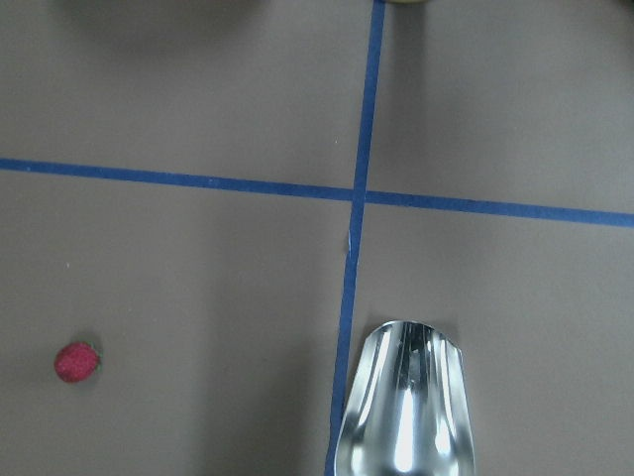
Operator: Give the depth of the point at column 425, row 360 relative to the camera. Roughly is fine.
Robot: 34 cm
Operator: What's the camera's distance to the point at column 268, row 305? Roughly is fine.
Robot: 37 cm
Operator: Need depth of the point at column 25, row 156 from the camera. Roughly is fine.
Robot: 40 cm
